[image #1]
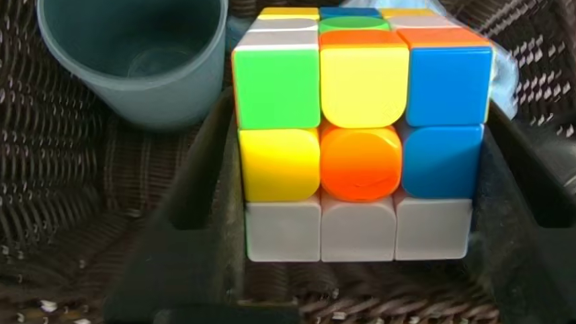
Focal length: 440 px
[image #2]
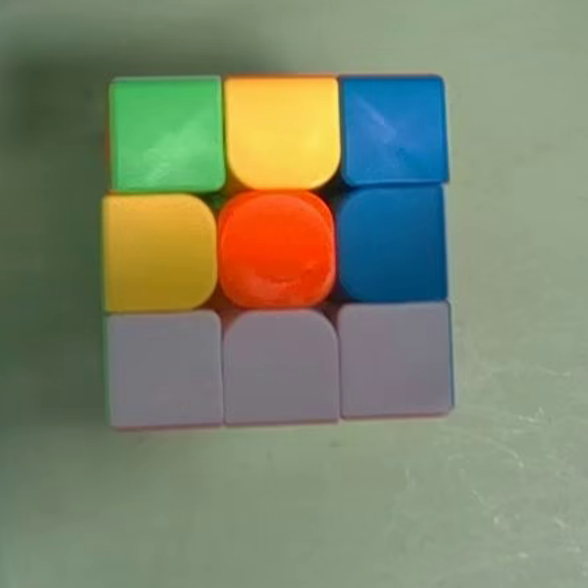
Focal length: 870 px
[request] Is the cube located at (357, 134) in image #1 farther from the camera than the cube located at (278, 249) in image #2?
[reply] Nope
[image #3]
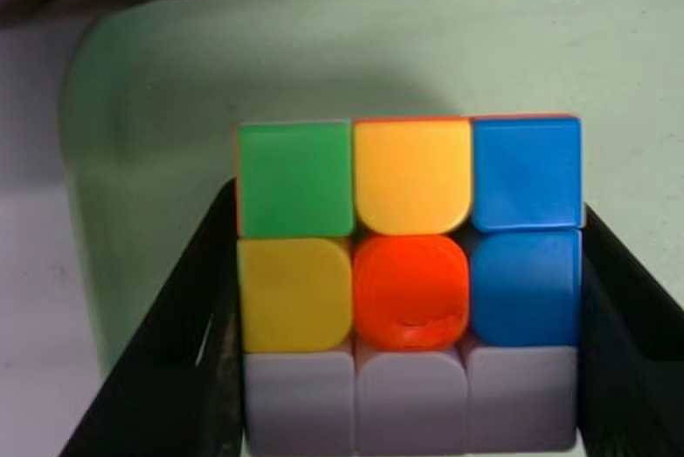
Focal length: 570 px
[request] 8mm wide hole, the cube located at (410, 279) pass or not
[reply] Nope
